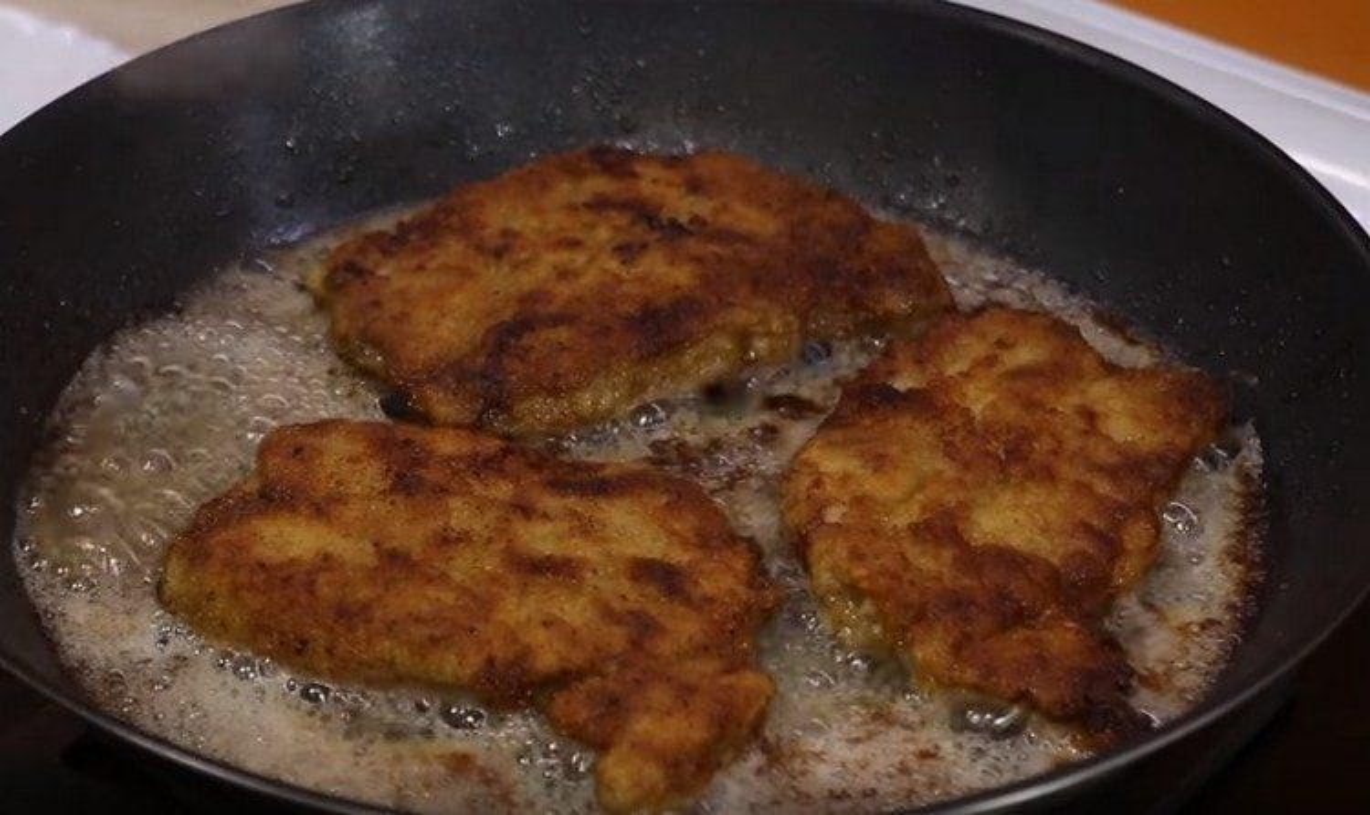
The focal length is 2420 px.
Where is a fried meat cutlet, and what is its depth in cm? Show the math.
Pixel: (611, 285)
Edges: (331, 318), (923, 253)
Size in the image = √((923 − 331)² + (318 − 253)²) = 596 px
Real size ≈ 13.5 cm
Distance = focal length × real size ÷ size in the image = 2420 × 13.5 ÷ 596 = 54.8 cm
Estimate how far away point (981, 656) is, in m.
0.463
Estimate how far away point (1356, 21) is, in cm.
65.4
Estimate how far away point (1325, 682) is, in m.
0.480
